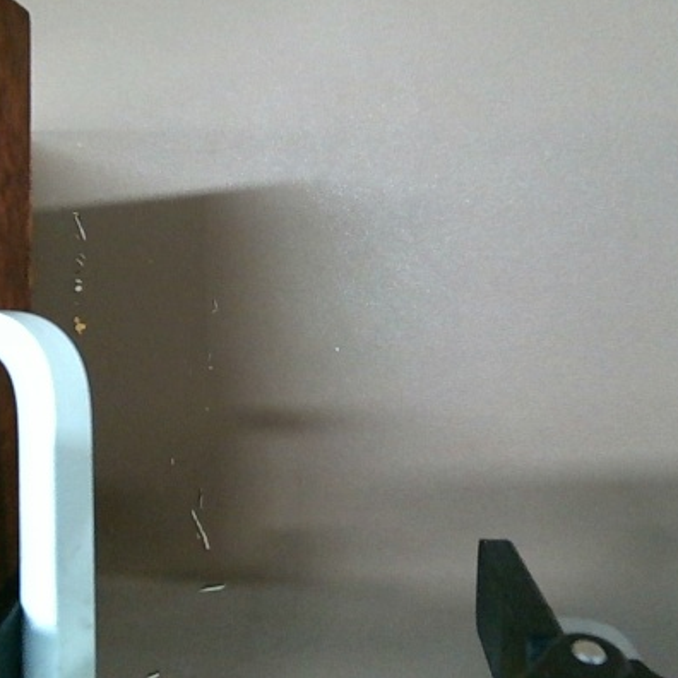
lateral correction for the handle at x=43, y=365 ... Left.
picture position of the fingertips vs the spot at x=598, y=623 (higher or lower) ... Higher.
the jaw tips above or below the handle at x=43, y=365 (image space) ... Below.
